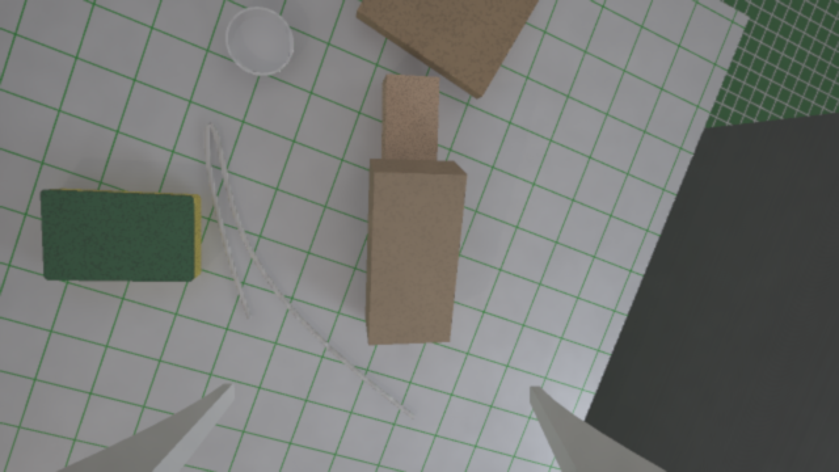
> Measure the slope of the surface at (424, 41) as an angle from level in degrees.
0
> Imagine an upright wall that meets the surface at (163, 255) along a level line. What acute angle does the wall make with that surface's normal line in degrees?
0
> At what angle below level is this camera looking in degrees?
77
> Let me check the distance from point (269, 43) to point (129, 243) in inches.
7.9
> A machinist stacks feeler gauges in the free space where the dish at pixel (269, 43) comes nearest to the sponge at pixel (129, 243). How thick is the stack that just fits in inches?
4.4
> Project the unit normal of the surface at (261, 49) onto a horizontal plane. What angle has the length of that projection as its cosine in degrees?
90
